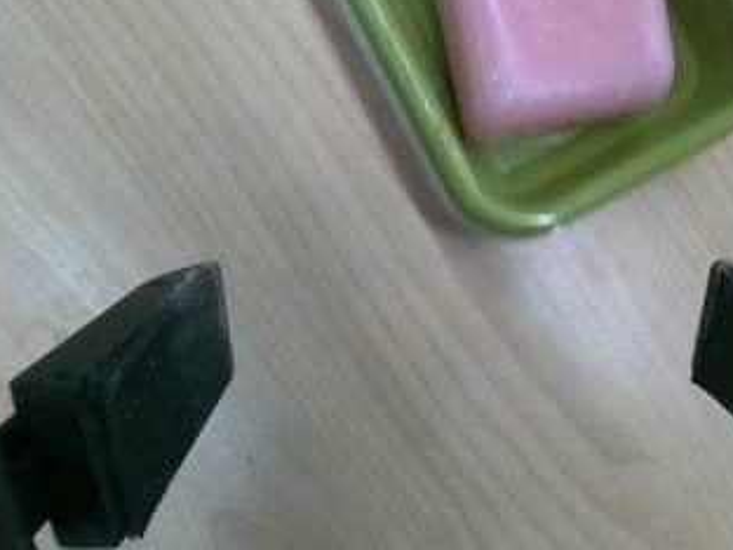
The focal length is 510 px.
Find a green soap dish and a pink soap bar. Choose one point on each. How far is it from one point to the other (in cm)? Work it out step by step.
Green soap dish: at (574, 170), depth ≈ 13.2 cm
Pink soap bar: at (560, 50), depth ≈ 12.0 cm
Gap in the image plane ≈ 2.7 cm
Depth gap = 13.2 − 12.0 = 1.2 cm
Total distance = √(gap in the image plane² + depth gap²) = √(2.7² + 1.2²) = 3.0 cm
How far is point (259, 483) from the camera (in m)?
0.17
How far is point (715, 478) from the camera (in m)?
0.17
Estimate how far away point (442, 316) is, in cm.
16.0
